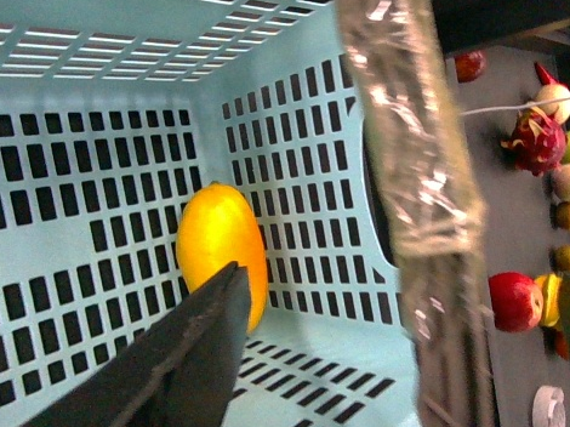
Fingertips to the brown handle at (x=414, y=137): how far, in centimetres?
approximately 3 cm
